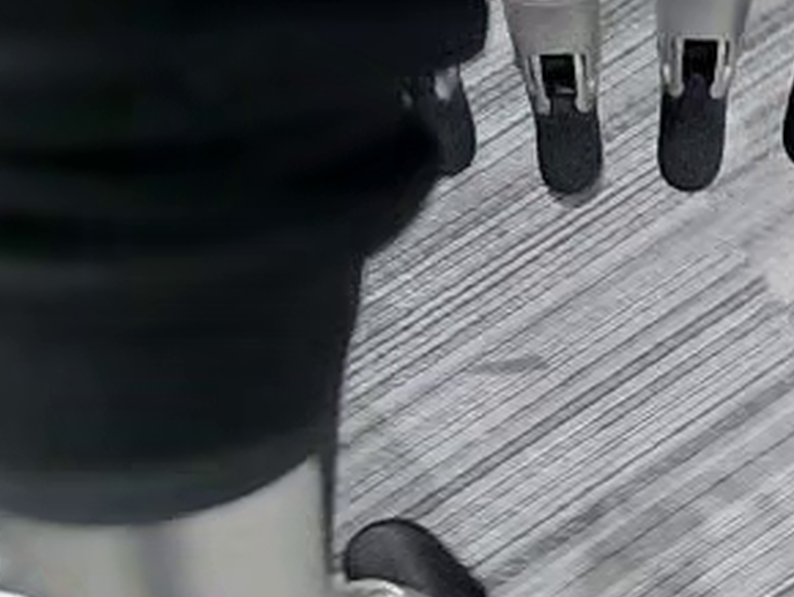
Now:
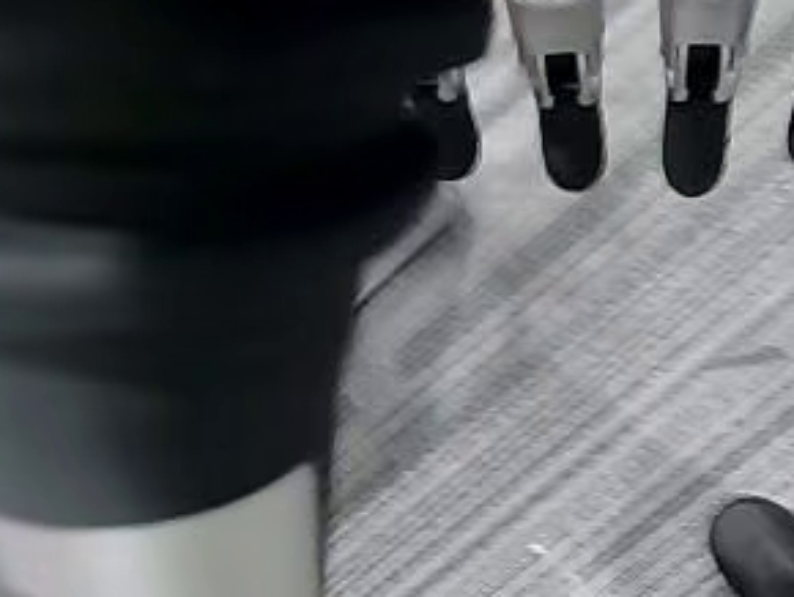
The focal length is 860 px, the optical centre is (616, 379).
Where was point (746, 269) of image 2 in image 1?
[511, 270]
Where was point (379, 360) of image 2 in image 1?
hidden
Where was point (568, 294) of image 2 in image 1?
hidden
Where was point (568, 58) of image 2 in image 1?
on the gripper
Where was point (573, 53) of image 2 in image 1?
on the gripper
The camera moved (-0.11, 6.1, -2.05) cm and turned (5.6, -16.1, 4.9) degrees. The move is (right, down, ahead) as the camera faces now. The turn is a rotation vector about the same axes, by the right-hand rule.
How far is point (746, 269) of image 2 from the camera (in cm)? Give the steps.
Match in image 1: (511, 270)
Lens distortion: small
Corrected for the turn = (511, 270) rotated by (-5.6, 16.1, -4.9) degrees = (749, 354)
Disparity in y = 354 - 269 = 85 px
Pixels from centre = 354 - 379 = -25 px
Depth = (focal length * move down - pixels from centre * move ahead) / disparity = (860 * 6.1 - (-25) * (-2.05)) / 85 = (5246 - 51.25) / 85 = 5194.75 / 85 = 61.1 cm
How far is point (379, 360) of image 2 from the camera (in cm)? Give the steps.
Match in image 1: hidden, so can't triangulate
Estimated depth ≈ 65.6 cm
